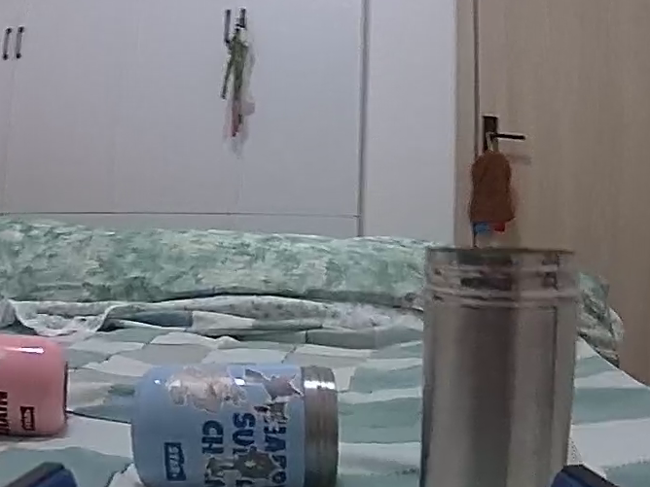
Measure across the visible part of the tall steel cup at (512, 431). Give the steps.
Actual size ≈ 5.9 cm
Endpoints: (422, 428), (569, 434)
Apparent size = √((569 - 422)² + (434 - 428)²) = 147 px
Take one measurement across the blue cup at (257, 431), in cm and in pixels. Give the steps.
Actual size ≈ 11.6 cm
Endpoints: (130, 431), (339, 431)
Apparent size = 339 - 130 = 209 px
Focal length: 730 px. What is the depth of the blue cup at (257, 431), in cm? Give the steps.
Distance = focal length × actual size / apparent size = 730 × 11.6 / 209 = 40.5 cm
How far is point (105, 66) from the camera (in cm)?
236.8
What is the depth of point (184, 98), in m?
2.346
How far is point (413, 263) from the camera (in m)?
1.169
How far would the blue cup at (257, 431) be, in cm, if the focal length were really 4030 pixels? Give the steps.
Distance = focal length × actual size / apparent size = 4030 × 11.6 / 209 = 223.7 cm
